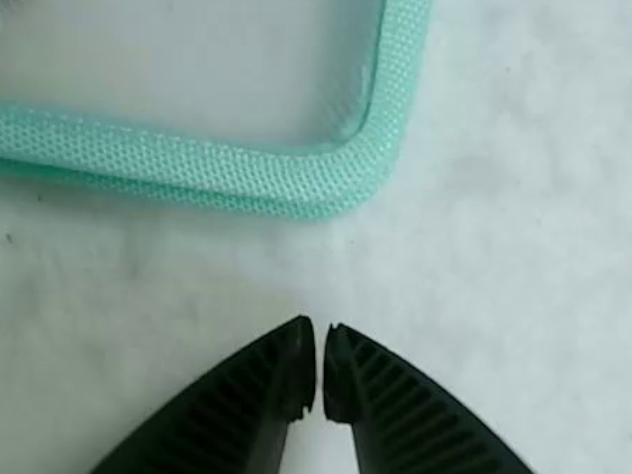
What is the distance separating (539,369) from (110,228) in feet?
0.327

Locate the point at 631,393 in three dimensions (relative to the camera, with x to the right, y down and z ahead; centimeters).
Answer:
(7.0, 3.5, 13.6)

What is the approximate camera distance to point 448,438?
96mm

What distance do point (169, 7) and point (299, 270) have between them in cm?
6.7

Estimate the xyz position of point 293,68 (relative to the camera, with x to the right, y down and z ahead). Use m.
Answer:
(-0.005, -0.039, 0.149)

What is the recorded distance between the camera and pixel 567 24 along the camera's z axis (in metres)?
0.150

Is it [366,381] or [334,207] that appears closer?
[366,381]

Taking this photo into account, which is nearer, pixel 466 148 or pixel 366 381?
pixel 366 381

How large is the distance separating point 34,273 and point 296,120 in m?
0.066

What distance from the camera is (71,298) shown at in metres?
0.141

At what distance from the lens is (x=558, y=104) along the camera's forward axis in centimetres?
14.6

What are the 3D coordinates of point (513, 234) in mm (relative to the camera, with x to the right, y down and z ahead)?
(45, -1, 142)

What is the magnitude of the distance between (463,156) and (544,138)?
0.019 meters

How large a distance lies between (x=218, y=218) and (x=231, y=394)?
0.150ft

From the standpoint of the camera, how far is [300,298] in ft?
0.460

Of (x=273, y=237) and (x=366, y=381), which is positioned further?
(x=273, y=237)

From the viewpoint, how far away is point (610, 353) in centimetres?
13.7

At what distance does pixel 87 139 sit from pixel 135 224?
20 millimetres

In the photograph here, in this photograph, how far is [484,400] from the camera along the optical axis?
0.136 meters

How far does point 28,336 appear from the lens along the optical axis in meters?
0.140

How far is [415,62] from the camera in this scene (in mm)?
147
